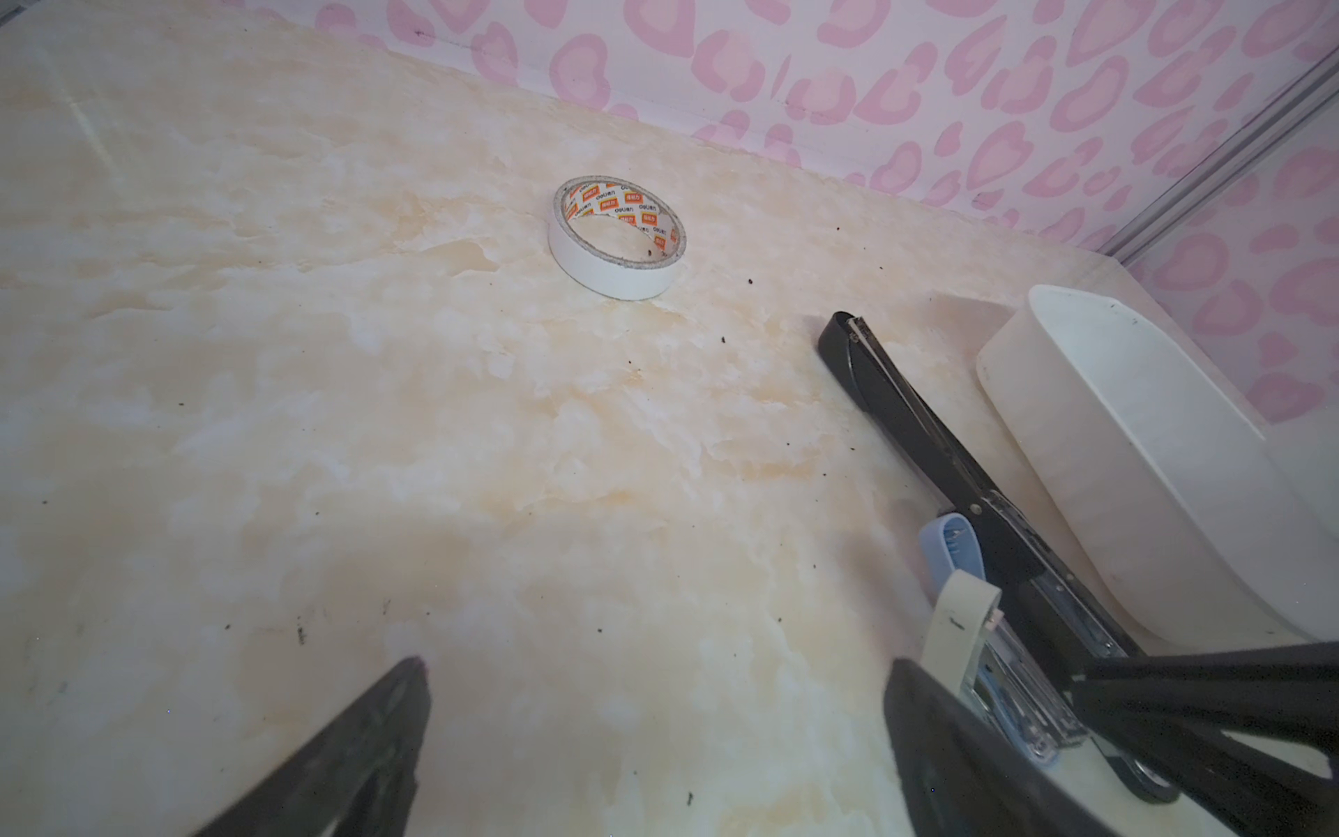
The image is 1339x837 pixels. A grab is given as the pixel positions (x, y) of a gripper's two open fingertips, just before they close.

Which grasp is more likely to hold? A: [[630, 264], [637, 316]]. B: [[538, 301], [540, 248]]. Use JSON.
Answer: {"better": "A", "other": "misses"}

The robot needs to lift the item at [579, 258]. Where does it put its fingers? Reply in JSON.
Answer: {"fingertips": [[537, 206], [590, 226]]}

